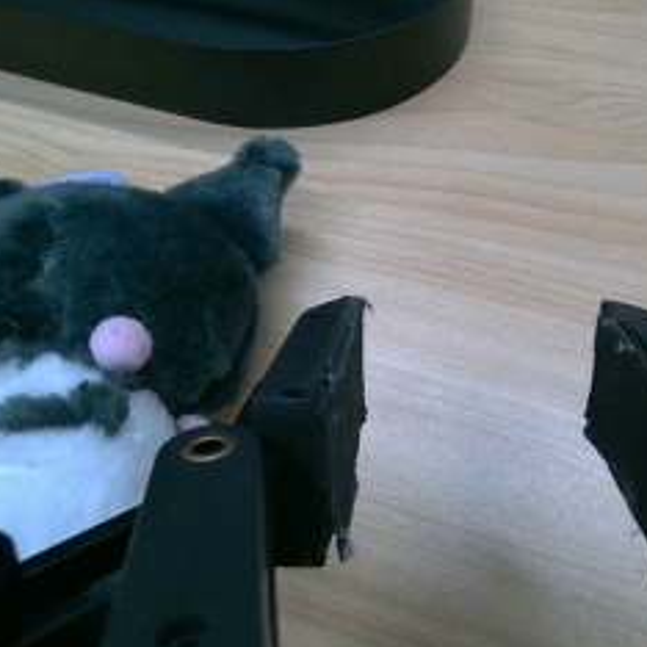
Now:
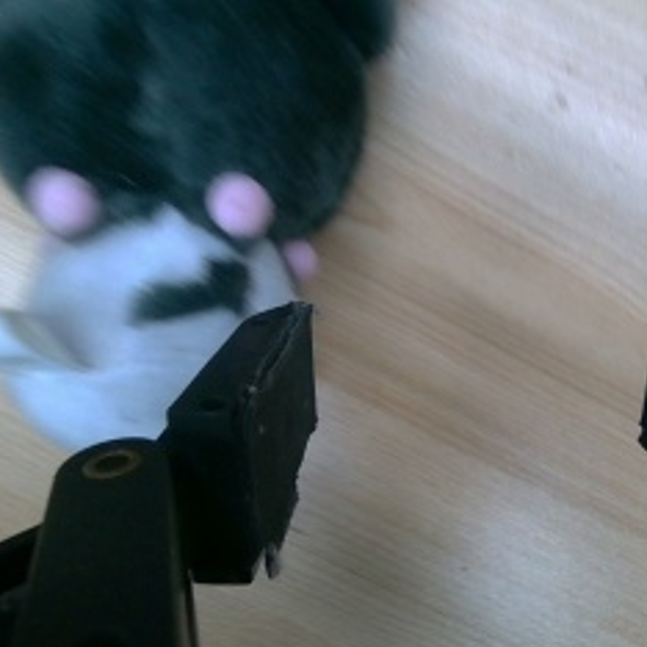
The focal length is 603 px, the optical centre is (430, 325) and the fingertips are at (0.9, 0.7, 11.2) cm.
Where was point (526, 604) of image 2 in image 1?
out of view
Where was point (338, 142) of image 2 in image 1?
[226, 309]
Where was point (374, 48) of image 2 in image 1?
[262, 257]
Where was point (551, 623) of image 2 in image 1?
out of view
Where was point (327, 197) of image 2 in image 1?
[223, 365]
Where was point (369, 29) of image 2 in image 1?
[258, 243]
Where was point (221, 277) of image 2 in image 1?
[93, 398]
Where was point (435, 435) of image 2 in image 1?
out of view
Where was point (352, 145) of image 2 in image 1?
[245, 320]
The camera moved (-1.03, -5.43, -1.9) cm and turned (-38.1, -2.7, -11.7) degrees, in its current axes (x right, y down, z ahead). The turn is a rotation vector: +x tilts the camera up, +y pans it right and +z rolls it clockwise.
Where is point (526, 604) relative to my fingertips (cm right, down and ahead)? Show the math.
Same point in image 1: out of view, so can't triangulate
Depth by eye ≈ 16.0 cm
Right of the camera = (x - centre x) * depth / focal length = (526 - 430) * 16.0 / 603 = 2.5 cm
Down from the camera = (y - centre y) * depth / focal length = (604 - 325) * 16.0 / 603 = 7.4 cm
Offset = (right, down, depth) - fingertips = (2.5, 7.4, 16.0) - (0.9, 0.7, 11.2) = (1.6, 6.7, 4.8) cm
If I closed now, would that point be between the fingertips? no
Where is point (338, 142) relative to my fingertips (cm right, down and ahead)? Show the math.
Same point in image 1: (226, 309)
Lens distortion: small
Corrected for the turn = (226, 309) rotated by (38.1, 2.7, 11.7) degrees = (258, -226)
Parallax in y = -226 - 142 = -368 px
Pixels from centre = -226 - 325 = -551 px
Depth = (focal length * move down - pixels from centre * move ahead) / parallax = (603 * (-5.43) - (-551) * (-1.9)) / (-368) = (-3274.29 - 1046.9) / (-368) = -4321.19 / (-368) = 11.7 cm
Right of the camera = (x - centre x) * depth / focal length = (338 - 430) * 11.7 / 603 = -1.8 cm
Down from the camera = (y - centre y) * depth / focal length = (142 - 325) * 11.7 / 603 = -3.6 cm
Offset = (right, down, depth) - fingertips = (-1.8, -3.6, 11.7) - (0.9, 0.7, 11.2) = (-2.7, -4.3, 0.5) cm
If I closed now, would that point be between the fingertips? no
